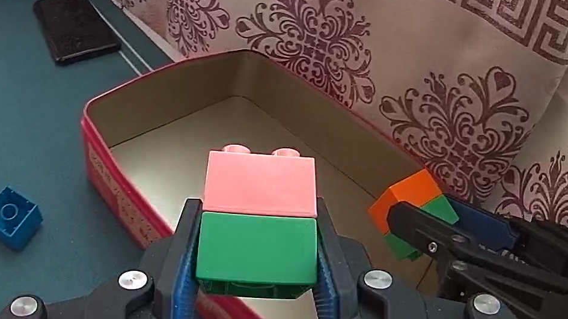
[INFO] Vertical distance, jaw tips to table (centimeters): 11.8
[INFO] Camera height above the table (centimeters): 22.8
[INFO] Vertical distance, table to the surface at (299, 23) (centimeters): 9.4
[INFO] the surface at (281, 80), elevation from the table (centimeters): 4.3
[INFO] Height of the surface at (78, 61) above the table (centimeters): 0.0
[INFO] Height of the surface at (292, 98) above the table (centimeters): 3.3
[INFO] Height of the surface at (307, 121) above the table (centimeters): 2.2
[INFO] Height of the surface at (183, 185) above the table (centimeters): 0.0
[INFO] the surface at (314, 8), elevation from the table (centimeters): 11.3
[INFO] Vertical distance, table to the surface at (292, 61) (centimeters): 5.6
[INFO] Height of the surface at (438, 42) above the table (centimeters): 15.0
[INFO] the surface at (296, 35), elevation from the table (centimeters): 8.2
